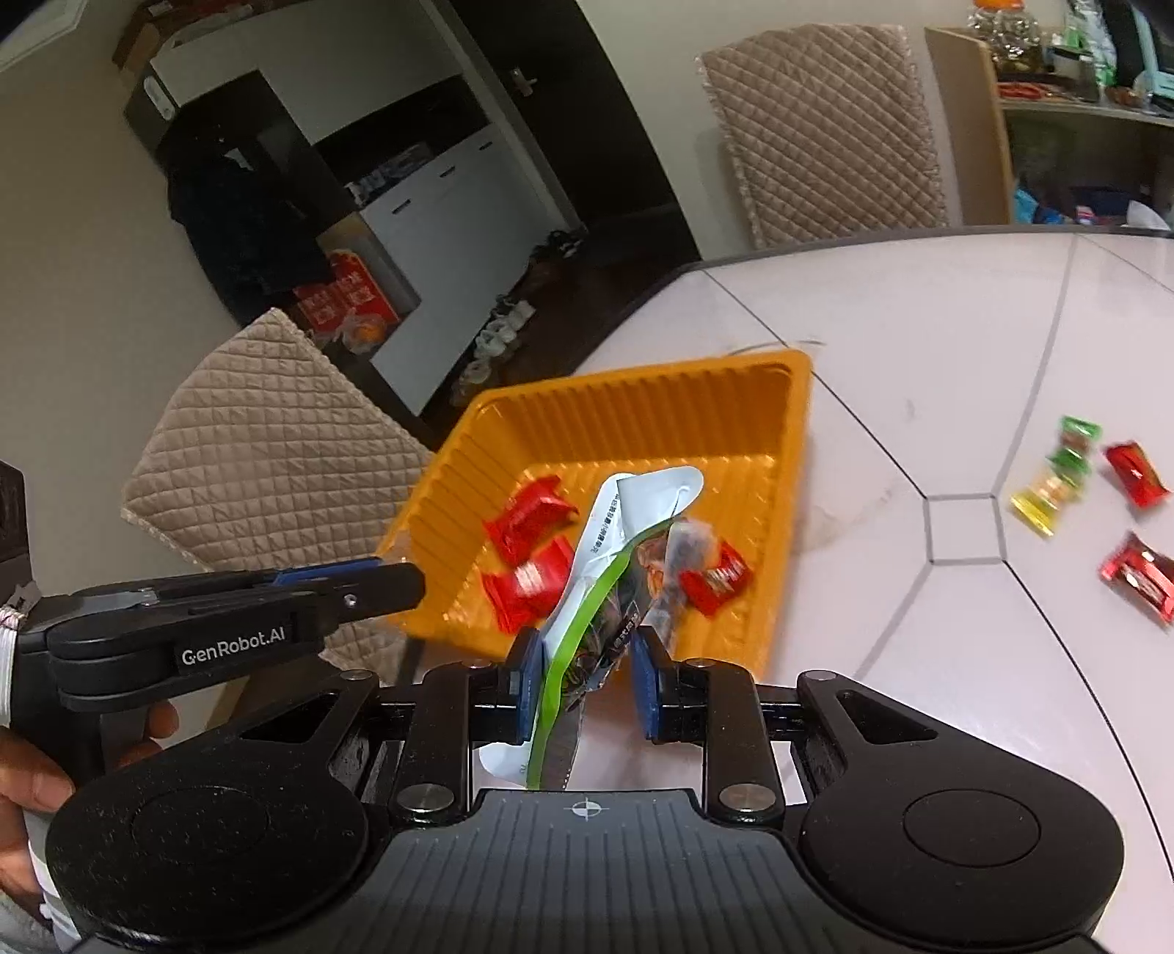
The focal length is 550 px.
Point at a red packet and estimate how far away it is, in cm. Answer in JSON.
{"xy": [711, 588], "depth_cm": 29.2}
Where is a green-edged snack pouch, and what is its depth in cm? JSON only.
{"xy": [633, 508], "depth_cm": 14.9}
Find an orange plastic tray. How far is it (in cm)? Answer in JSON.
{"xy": [723, 415], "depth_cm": 35.0}
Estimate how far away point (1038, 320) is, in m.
0.310
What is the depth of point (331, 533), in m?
0.863
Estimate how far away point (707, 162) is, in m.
1.159
